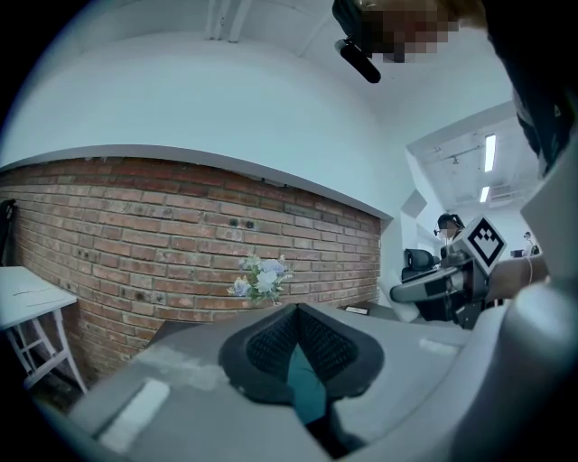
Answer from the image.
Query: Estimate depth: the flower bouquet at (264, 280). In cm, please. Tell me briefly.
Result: Close to 40.8 centimetres.
